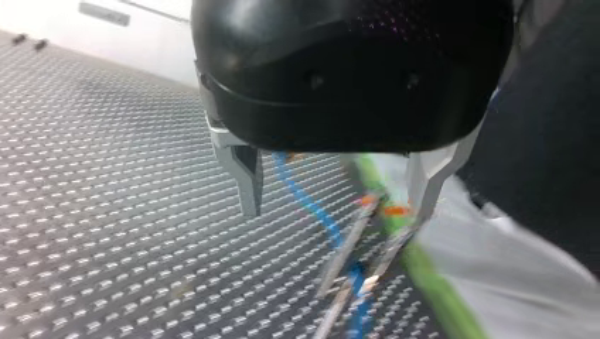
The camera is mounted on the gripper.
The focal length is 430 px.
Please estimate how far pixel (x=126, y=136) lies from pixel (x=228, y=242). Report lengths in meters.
0.213 meters
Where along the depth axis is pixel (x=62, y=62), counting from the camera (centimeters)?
65.3 centimeters
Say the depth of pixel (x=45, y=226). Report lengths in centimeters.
34.1 centimeters
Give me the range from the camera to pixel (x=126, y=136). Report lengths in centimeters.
52.2 centimeters
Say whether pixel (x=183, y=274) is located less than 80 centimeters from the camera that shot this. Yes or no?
yes
